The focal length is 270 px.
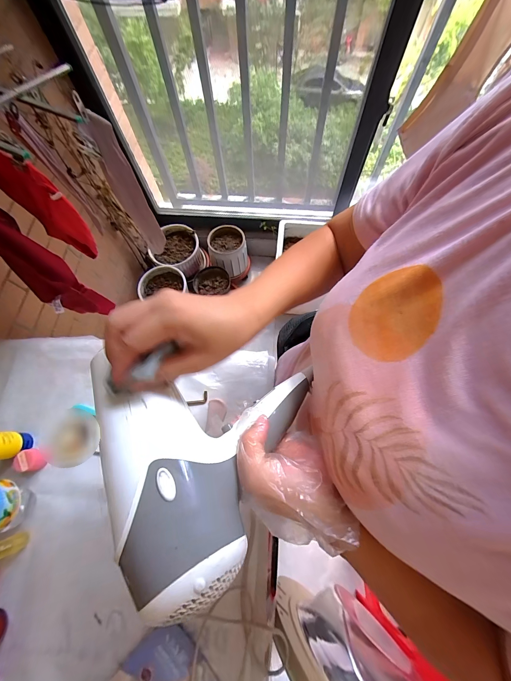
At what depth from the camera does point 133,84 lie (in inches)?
40.14

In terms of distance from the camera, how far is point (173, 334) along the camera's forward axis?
0.198 metres

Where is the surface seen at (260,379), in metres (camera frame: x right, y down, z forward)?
(0.009, 0.064, 0.450)

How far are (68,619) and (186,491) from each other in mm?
385

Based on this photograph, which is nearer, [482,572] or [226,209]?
[482,572]

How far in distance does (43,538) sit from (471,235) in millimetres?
609

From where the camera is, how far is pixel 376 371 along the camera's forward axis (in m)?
0.189

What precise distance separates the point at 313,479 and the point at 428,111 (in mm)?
979

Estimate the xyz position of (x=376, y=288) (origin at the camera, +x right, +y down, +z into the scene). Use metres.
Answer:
(0.091, -0.039, 0.203)

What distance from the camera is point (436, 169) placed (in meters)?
0.198

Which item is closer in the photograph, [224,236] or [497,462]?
[497,462]

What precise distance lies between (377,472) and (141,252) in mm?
1432

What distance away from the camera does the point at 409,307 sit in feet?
0.608

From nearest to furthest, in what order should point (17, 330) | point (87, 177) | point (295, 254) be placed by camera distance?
point (295, 254) → point (17, 330) → point (87, 177)

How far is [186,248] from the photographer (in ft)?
4.407

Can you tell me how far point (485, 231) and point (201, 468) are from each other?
237 mm

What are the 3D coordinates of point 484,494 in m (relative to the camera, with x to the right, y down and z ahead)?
(0.113, 0.076, 0.133)

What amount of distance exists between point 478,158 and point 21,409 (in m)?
0.657

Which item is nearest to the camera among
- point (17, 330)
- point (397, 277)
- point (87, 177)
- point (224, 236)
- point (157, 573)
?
point (157, 573)

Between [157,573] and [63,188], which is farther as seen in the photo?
[63,188]

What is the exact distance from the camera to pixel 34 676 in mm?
342

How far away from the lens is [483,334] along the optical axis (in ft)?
0.490

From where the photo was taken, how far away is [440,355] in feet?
0.540
